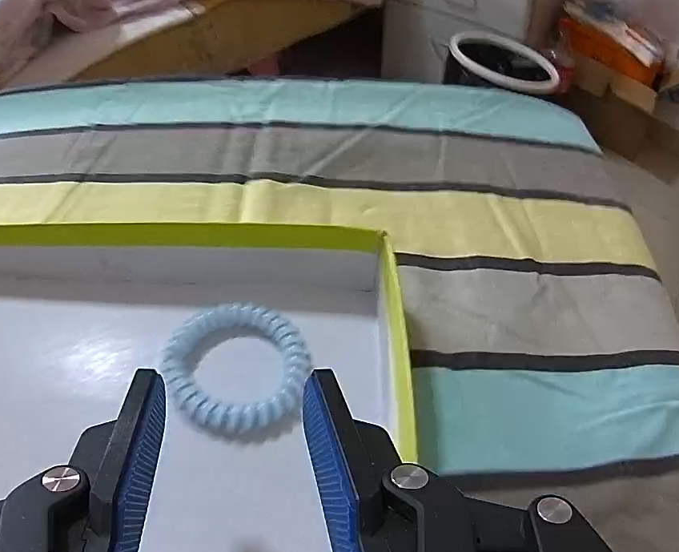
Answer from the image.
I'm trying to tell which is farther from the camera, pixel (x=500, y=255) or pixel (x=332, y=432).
Pixel (x=500, y=255).
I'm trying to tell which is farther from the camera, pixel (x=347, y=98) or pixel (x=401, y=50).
Pixel (x=401, y=50).
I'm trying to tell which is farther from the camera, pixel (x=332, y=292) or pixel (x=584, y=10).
Pixel (x=584, y=10).
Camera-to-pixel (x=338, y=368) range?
0.185 metres.
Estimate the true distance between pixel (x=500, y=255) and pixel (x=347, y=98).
0.149 metres.
